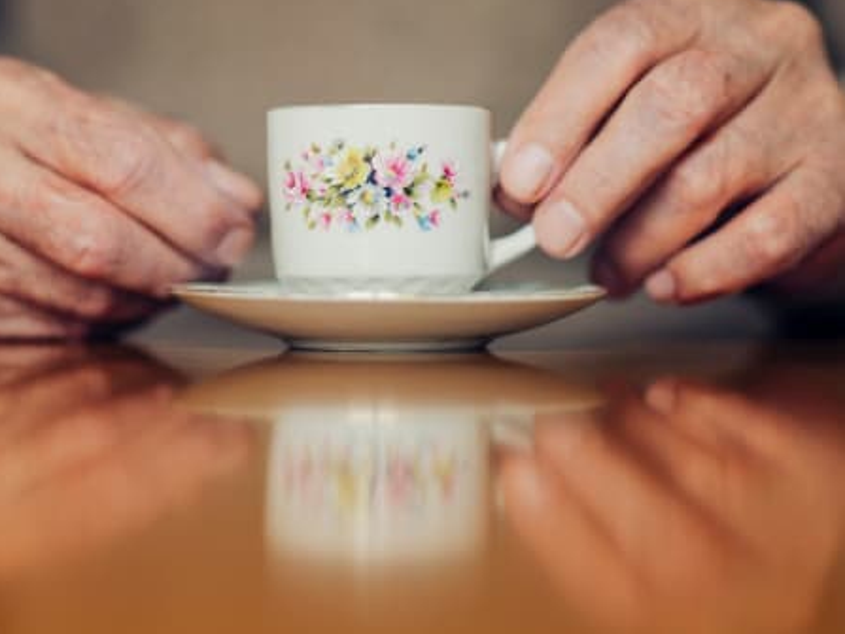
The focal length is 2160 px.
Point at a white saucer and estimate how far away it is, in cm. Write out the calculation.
Position in the image: (388, 313)
Edges: (172, 290), (600, 298)
Size in the image = √((600 - 172)² + (298 - 290)²) = 428 px
True size ≈ 12.3 cm
Distance = focal length · true size / size in the image = 2160 · 12.3 / 428 = 62.1 cm
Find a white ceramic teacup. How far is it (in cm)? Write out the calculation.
Position in the image: (384, 199)
Edges: (269, 186), (532, 228)
Size in the image = √((532 - 269)² + (228 - 186)²) = 266 px
True size ≈ 8.3 cm
Distance = focal length · true size / size in the image = 2160 · 8.3 / 266 = 67.4 cm
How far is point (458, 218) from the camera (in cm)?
67.7
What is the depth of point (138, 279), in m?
0.727
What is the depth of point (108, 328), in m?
0.763
